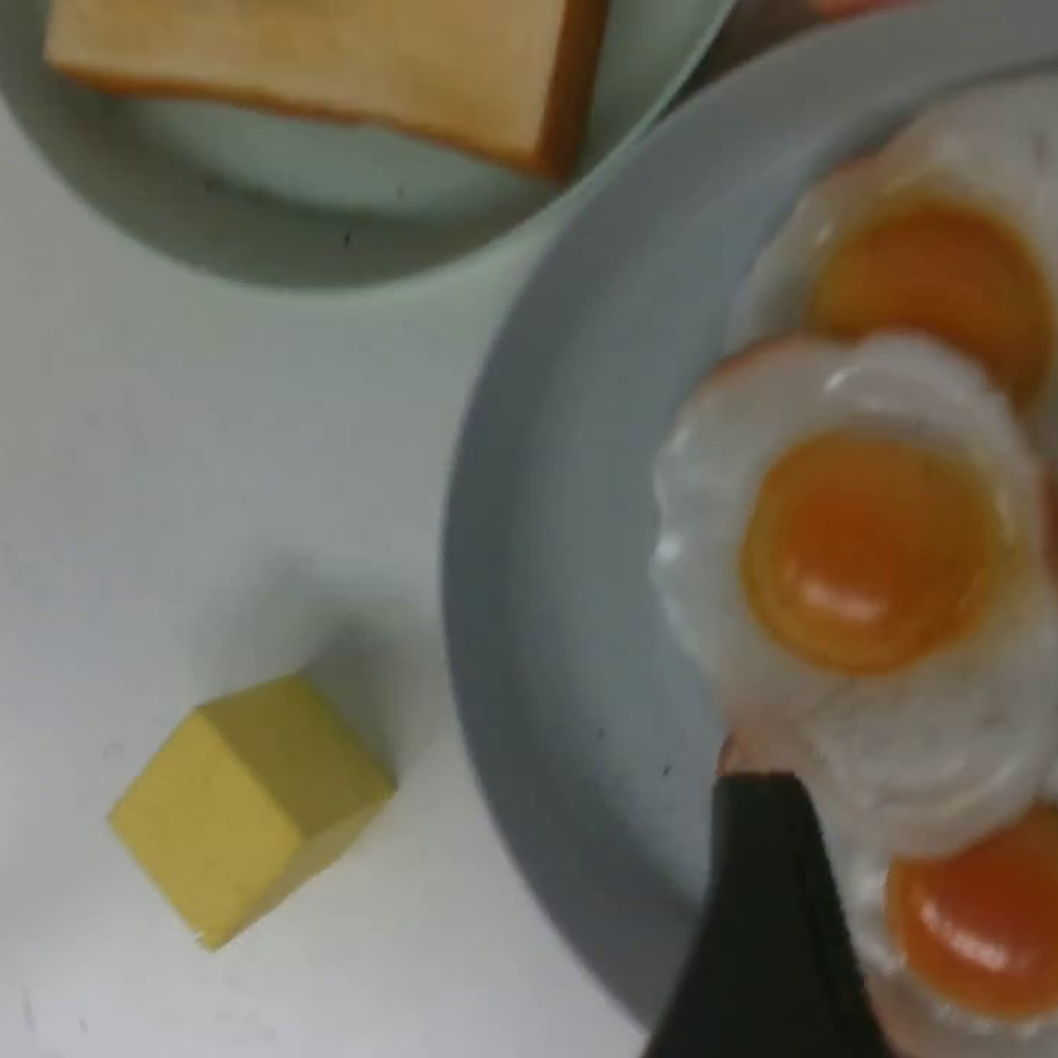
Width-wise, one of the fried eggs comes in at 6.8 centimetres.
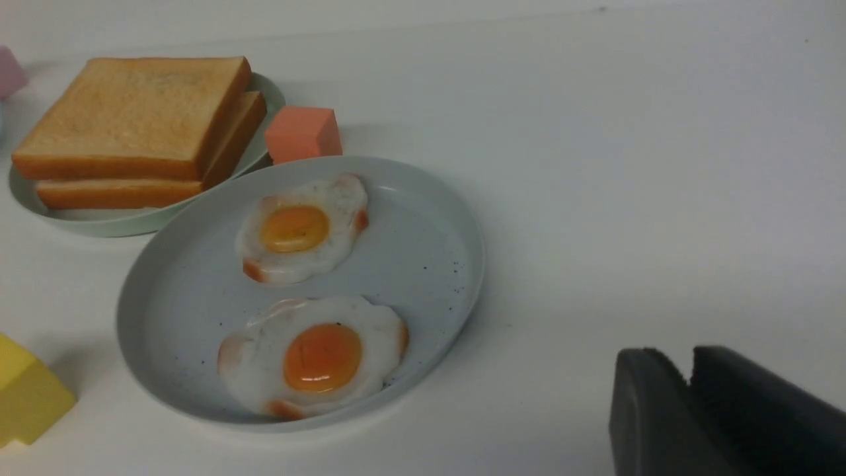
Width-wise, the grey plate comes in at 18.4 centimetres.
